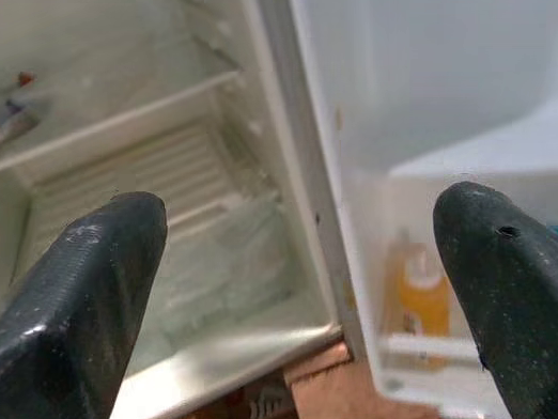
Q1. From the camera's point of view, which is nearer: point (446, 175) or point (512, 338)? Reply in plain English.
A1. Comparing point (446, 175) and point (512, 338), the smaller distance from the camera belongs to point (512, 338).

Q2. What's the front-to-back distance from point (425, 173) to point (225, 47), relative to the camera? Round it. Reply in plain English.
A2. Seen from the camera, point (225, 47) lies further off than point (425, 173) by about 16 centimetres.

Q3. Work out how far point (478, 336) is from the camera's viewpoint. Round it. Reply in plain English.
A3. From where the picture was taken, point (478, 336) is about 9 centimetres away.

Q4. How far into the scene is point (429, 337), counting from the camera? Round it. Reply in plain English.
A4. Along the camera's viewing axis, point (429, 337) is 45 centimetres out.

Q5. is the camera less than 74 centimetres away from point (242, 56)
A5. yes

